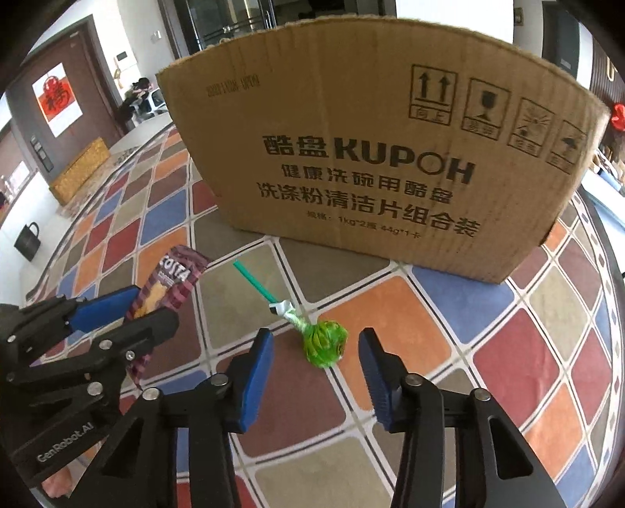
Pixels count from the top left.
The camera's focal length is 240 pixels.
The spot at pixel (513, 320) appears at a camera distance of 12.7 centimetres.
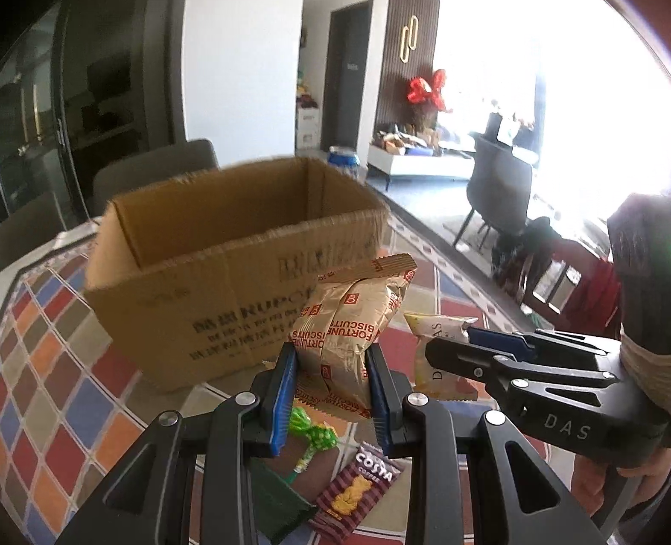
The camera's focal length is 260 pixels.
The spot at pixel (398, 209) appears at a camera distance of 51.8 centimetres.
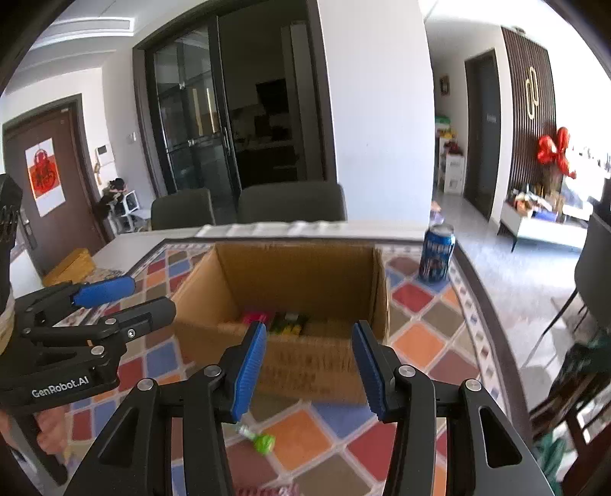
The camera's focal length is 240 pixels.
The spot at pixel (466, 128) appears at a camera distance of 232.1 centimetres.
